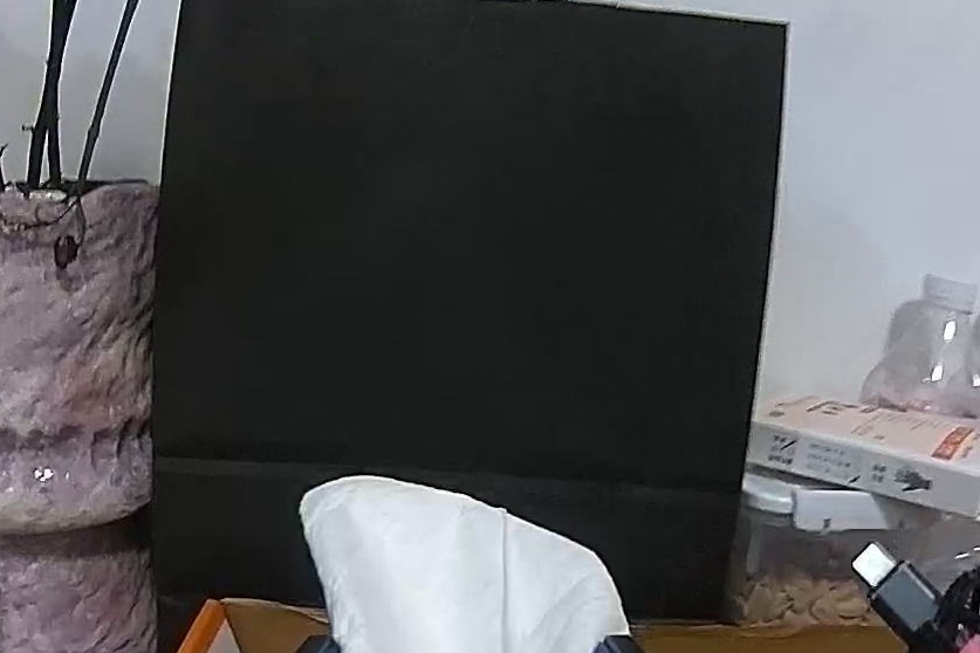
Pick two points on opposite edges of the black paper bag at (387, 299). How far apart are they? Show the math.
Physical size ~ 24.9 cm
Endpoints: (155, 288), (763, 319)
Size in the image = sqrt((763 - 155)**2 + (319 - 288)**2) = 609 px
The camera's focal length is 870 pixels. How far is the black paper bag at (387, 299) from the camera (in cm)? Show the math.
Distance = focal length * physical size / size in the image = 870 * 24.9 / 609 = 35.6 cm
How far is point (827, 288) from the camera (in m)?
0.466
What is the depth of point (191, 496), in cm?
35.7
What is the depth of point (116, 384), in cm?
35.1
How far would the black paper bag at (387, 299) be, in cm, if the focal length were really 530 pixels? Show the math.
Distance = focal length * physical size / size in the image = 530 * 24.9 / 609 = 21.7 cm
